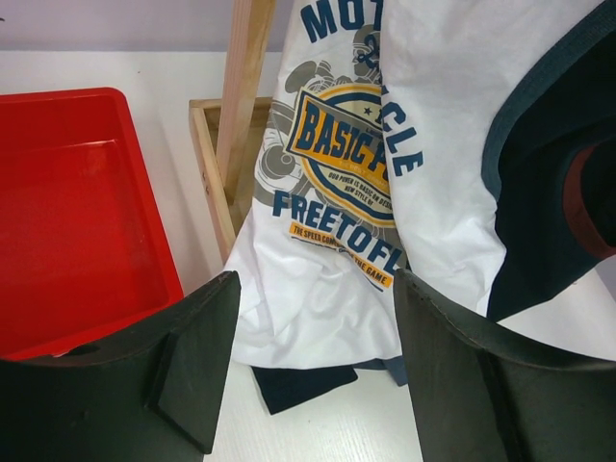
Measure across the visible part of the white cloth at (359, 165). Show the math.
True span ≈ 22.8 cm
Edges: (263, 140), (493, 200)
Span in the image = √((493 - 263)² + (200 - 140)²) = 238 px
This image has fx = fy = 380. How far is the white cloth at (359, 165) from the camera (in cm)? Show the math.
Depth = focal length × true span / span in the image = 380 × 22.8 / 238 = 36.4 cm
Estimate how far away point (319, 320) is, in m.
0.405
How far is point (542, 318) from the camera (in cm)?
56.7
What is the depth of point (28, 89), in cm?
50.3
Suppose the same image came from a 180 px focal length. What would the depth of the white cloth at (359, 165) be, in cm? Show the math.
Depth = focal length × true span / span in the image = 180 × 22.8 / 238 = 17.2 cm
